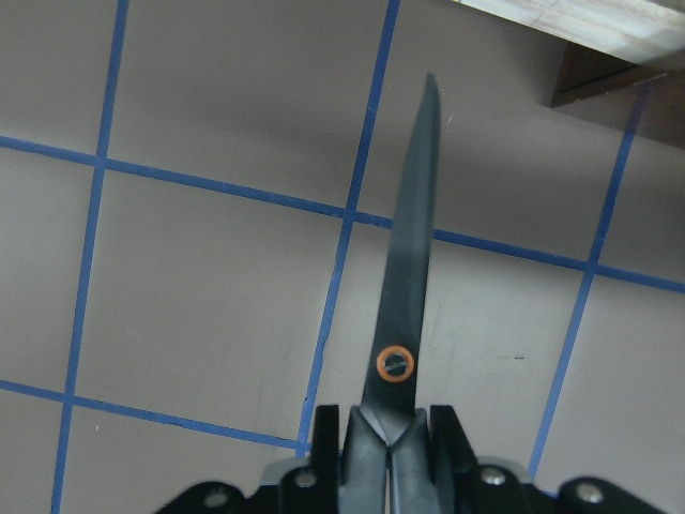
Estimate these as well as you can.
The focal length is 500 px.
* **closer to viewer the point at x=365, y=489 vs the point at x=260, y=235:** The point at x=365, y=489
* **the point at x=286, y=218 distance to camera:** 0.474 m
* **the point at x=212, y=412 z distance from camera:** 0.503 m
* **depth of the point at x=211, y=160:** 0.466 m
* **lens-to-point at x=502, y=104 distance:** 0.456 m
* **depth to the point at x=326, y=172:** 0.467 m
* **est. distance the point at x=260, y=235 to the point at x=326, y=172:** 0.087 m
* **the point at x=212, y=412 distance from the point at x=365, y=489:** 0.404 m
